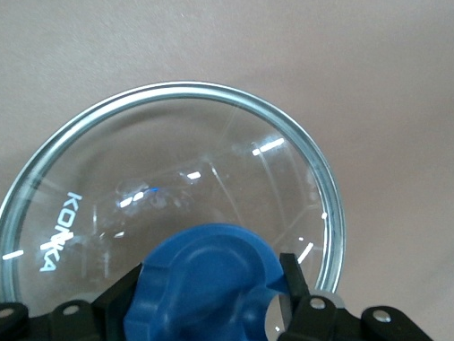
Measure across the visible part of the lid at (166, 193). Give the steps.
Actual size ≈ 16.8 cm
Edges: (1, 207), (333, 179)
Apparent size = sqrt((333 - 1)^2 + (207 - 179)^2) = 333 px
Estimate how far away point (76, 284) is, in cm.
20.6
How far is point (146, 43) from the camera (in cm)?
21.8
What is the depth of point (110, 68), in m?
0.214
